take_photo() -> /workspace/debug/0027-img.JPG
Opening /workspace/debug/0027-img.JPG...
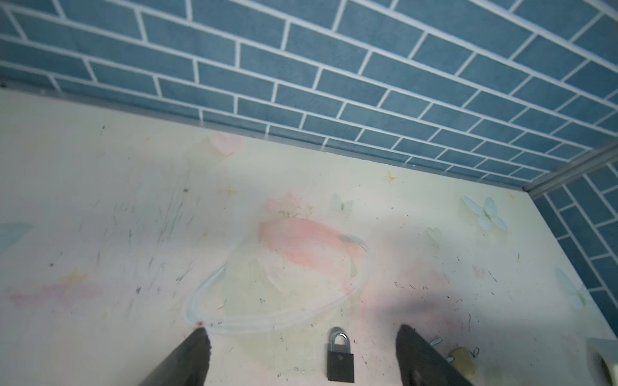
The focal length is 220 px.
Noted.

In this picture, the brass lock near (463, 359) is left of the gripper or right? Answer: Right
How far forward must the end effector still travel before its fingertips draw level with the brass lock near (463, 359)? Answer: ~126 mm
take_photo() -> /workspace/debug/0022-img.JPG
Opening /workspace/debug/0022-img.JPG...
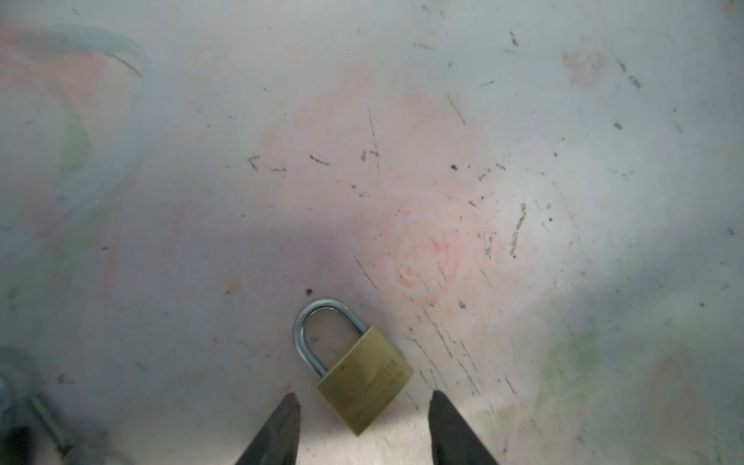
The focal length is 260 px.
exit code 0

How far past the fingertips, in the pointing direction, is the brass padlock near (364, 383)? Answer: ~14 mm
